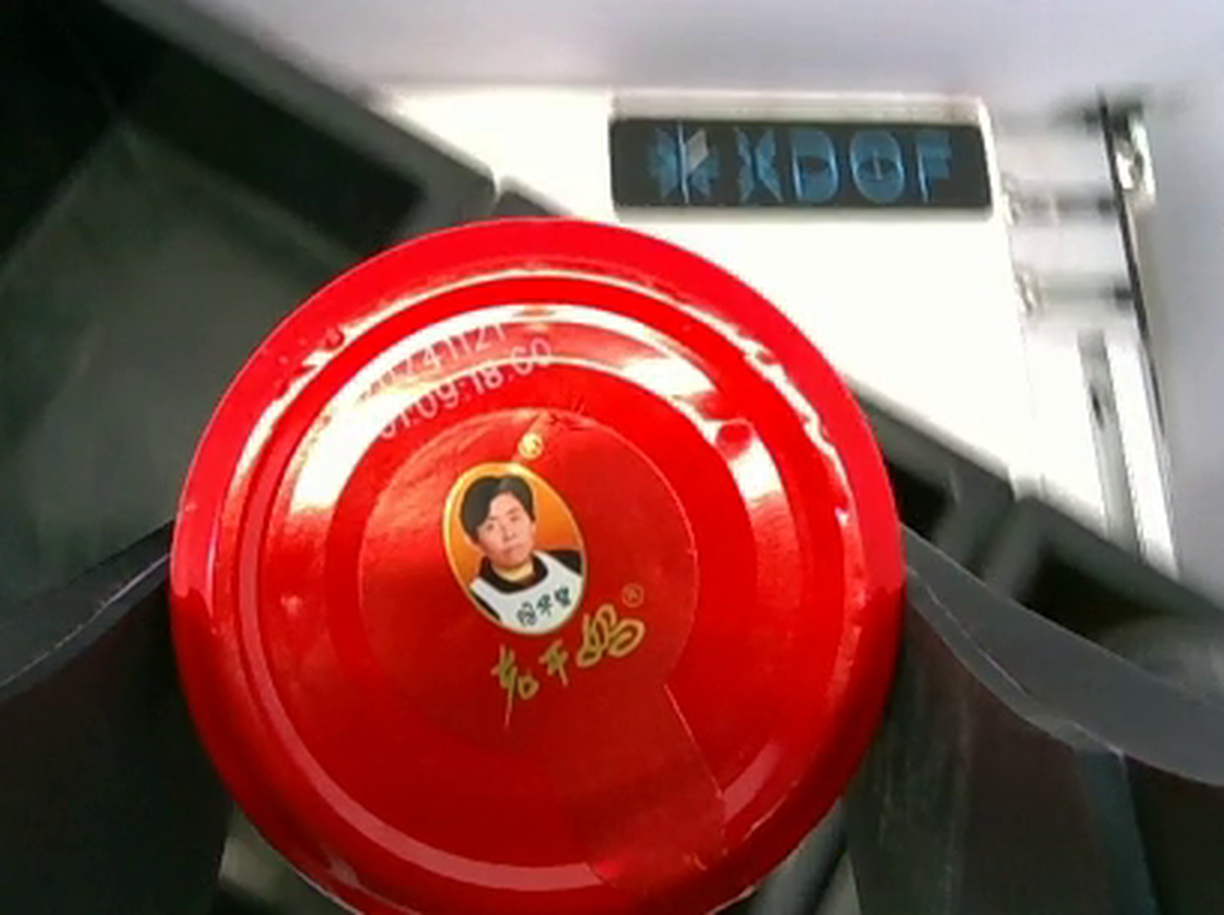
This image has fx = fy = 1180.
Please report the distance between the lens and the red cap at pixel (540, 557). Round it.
about 10cm

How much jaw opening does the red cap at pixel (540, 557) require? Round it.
about 7cm

